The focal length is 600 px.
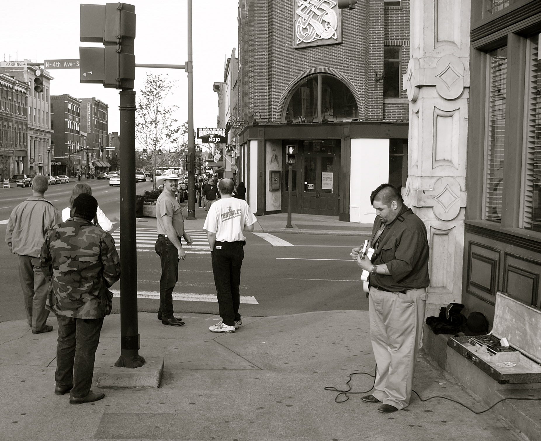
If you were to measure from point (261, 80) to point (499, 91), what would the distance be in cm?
2251

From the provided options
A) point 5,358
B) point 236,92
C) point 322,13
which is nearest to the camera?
point 5,358

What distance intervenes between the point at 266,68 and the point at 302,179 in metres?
5.43

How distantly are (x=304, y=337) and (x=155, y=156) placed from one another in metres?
28.4

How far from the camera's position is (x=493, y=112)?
19.8 ft

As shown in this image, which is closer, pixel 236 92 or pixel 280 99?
pixel 280 99

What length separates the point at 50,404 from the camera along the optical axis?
4793 mm

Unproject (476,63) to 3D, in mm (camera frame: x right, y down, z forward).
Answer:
(2133, -1633, 6199)

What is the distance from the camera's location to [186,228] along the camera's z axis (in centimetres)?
2200

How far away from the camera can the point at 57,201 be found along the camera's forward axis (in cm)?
3647

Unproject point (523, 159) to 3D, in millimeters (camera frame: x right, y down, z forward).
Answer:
(2303, -554, 5434)

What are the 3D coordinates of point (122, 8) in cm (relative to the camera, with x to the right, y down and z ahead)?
(-131, -188, 529)

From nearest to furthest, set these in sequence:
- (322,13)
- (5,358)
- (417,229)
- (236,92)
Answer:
(417,229) → (5,358) → (322,13) → (236,92)

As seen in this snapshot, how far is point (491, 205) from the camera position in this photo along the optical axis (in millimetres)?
6098

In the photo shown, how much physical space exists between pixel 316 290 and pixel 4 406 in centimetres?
643

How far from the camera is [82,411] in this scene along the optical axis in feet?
15.3

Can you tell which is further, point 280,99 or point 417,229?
point 280,99

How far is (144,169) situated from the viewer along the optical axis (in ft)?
124

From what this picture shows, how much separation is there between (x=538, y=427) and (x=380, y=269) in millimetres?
1518

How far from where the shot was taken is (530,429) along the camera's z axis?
161 inches

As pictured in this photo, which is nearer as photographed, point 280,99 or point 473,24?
point 473,24

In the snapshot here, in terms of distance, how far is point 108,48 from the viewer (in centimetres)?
527

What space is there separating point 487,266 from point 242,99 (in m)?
29.3
